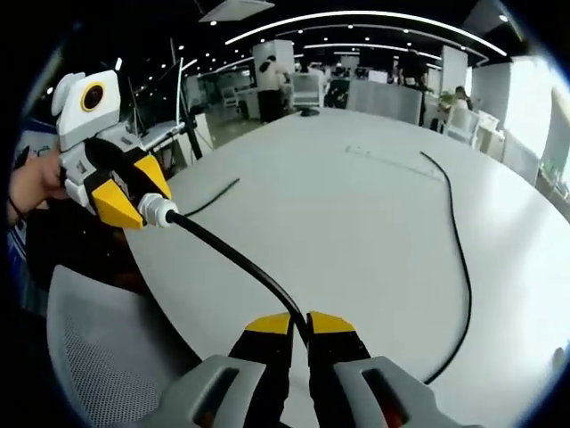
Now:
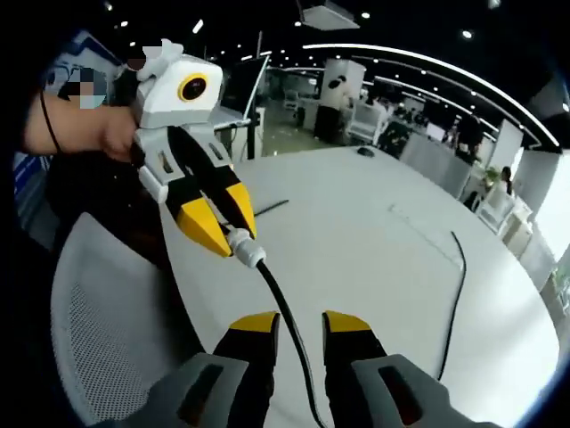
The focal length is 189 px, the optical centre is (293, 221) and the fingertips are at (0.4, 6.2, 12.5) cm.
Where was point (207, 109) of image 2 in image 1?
[113, 110]
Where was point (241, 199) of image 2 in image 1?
[150, 168]
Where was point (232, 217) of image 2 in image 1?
[145, 188]
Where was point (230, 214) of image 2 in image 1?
[142, 187]
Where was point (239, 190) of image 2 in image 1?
[147, 162]
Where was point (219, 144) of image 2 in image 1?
[130, 135]
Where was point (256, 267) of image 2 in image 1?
[170, 221]
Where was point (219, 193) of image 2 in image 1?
[130, 171]
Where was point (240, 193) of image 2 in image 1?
[148, 164]
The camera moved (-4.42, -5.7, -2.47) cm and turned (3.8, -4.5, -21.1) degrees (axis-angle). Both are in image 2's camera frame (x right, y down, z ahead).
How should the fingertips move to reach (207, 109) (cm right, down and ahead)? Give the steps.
Same point in image 1: (113, 110)
Lens distortion: too large to triangulate
Estimated depth ≈ 15.0 cm
Right of the camera ≈ -8.5 cm
Down from the camera ≈ -11.2 cm
Offset = (right, down, depth) - fingertips = (-8.5, -11.2, 15.0) - (0.4, 6.2, 12.5) = (-8.9, -17.4, 2.5) cm
Between the fingers? no
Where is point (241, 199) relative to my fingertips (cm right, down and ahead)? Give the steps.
Same point in image 1: (150, 168)
Lens distortion: too large to triangulate
Estimated depth ≈ 15.4 cm
Right of the camera = (x - centre x) * depth / focal length = (241 - 293) * 15.4 / 189 = -4.2 cm
Down from the camera = (y - centre y) * depth / focal length = (199 - 221) * 15.4 / 189 = -1.8 cm
Offset = (right, down, depth) - fingertips = (-4.2, -1.8, 15.4) - (0.4, 6.2, 12.5) = (-4.6, -8.0, 2.9) cm
Between the fingers? no
